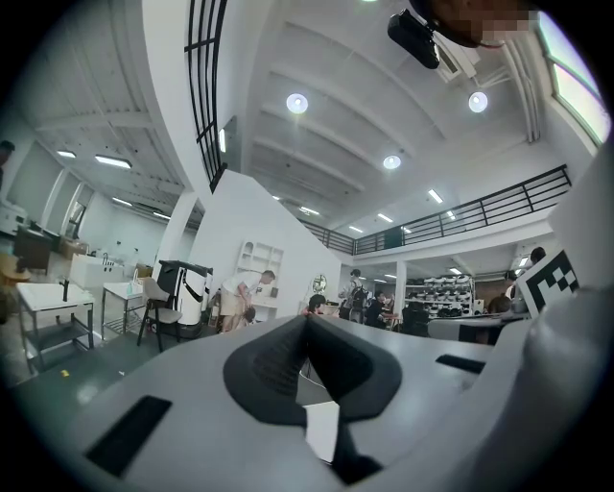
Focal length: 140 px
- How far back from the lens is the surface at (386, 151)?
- The surface at (386, 151) is at a depth of 4.59 m.
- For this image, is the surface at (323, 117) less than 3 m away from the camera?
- no
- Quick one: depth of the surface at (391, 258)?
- In this image, the depth of the surface at (391, 258) is roughly 4.53 m.
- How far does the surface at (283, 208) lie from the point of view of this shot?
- Along the camera's viewing axis, the surface at (283, 208) is 3.96 m out.
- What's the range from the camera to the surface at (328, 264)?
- The surface at (328, 264) lies at roughly 4.18 m from the camera.
